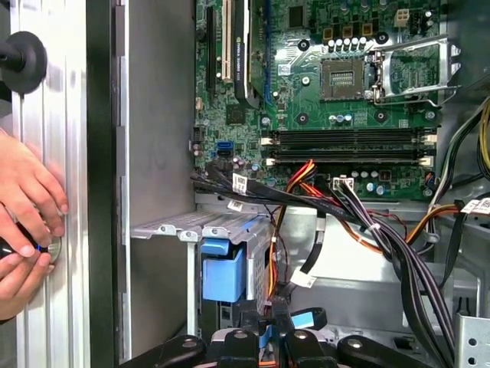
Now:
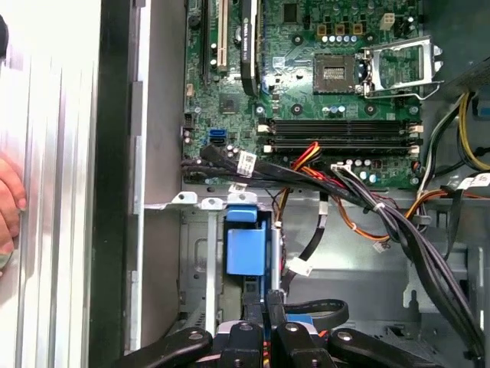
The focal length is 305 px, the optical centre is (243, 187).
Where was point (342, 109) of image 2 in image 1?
[349, 117]
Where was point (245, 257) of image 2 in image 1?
[218, 286]
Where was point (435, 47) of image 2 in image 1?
[452, 46]
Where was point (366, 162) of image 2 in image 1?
[373, 174]
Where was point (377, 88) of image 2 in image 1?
[387, 94]
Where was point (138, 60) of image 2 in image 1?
[120, 106]
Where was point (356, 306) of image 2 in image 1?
[364, 315]
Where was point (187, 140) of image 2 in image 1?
[196, 153]
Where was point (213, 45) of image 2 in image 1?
[218, 58]
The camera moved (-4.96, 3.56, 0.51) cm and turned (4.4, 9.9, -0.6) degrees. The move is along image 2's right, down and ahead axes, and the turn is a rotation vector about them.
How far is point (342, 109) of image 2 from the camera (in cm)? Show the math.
In image 1: (349, 117)
Lens distortion: small
Without the rotation = (349, 117) rotated by (-4.4, -9.9, 0.6) degrees = (292, 145)
Parallax in x = 292 - 342 = -50 px
Pixels from centre = 292 - 243 = 49 px
Depth = (focal length * move right - pixels from centre * move ahead) / parallax = (305 * (-4.96) - 49 * 0.51) / (-50) = (-1512.8 - 24.99) / (-50) = -1537.79 / (-50) = 30.8 cm
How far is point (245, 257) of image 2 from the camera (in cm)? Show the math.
In image 1: (218, 286)
Lens distortion: small
Without the rotation = (218, 286) rotated by (-4.4, -9.9, 0.6) degrees = (161, 316)
Parallax in x = 161 - 245 = -84 px
Pixels from centre = 161 - 243 = -82 px
Depth = (focal length * move right - pixels from centre * move ahead) / parallax = (305 * (-4.96) - (-82) * 0.51) / (-84) = (-1512.8 - (-41.82)) / (-84) = -1470.98 / (-84) = 17.5 cm
